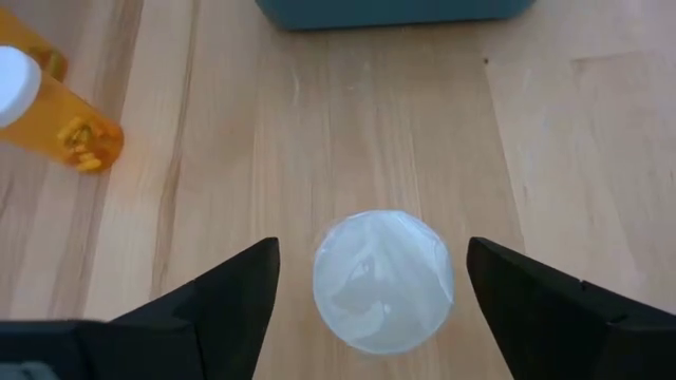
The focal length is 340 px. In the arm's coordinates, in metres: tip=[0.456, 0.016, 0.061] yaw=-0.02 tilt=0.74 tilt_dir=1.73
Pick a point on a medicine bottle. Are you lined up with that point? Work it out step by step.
Medicine bottle: pixel (382, 280)
Going straight down, the gripper lands at: (372, 249)
Offset right in the image: about 0.002 m
Offset up in the image: about -0.010 m
Image right, in the arm's axes = (cos(yaw), sin(yaw)) = (cos(-0.02), sin(-0.02)) = (1.000, -0.020)
Image up, in the arm's axes = (-sin(yaw), cos(yaw)) = (0.020, 1.000)
Move = offset right * image right + offset up * image up = 0.002 * (1.000, -0.020) + (-0.010) * (0.020, 1.000) = (0.002, -0.010) m
Target = tip + move = (0.456, 0.016) + (0.002, -0.010) = (0.458, 0.006) m
Distance to move = sqrt(0.002^2 + (-0.010)^2) = 0.010 m
Lined up (within 0.02 m)? 0.010 < 0.02, so yes
